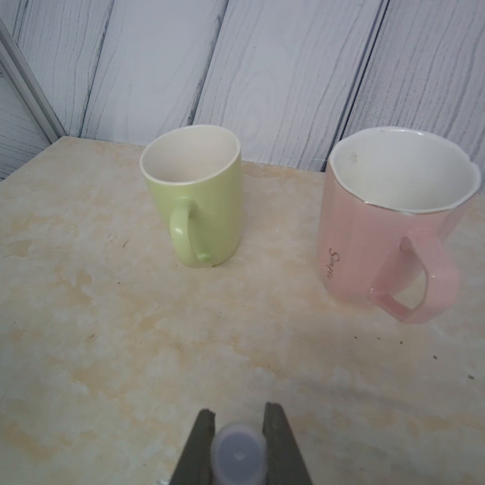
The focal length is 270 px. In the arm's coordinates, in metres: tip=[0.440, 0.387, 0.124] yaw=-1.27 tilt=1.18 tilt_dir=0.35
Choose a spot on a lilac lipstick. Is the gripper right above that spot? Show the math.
Lilac lipstick: at (235, 455)
Spot straight below the gripper: (254, 459)
Error right in the picture ≈ 0.002 m
Error up in the picture ≈ -0.013 m
Picture right, in the arm's axes = (cos(yaw), sin(yaw)) = (cos(-1.27), sin(-1.27)) = (0.296, -0.955)
Picture up, in the arm's axes = (-sin(yaw), cos(yaw)) = (0.955, 0.296)
Move = error right × picture right + error up × picture up = 0.002 × (0.296, -0.955) + (-0.013) × (0.955, 0.296) = (-0.012, -0.006) m
Target = tip + move = (0.440, 0.387) + (-0.012, -0.006) = (0.428, 0.381) m
Distance to move = √((-0.012)² + (-0.006)²) = 0.013 m
Lined up (within 0.02 m)? 0.013 < 0.02, so yes
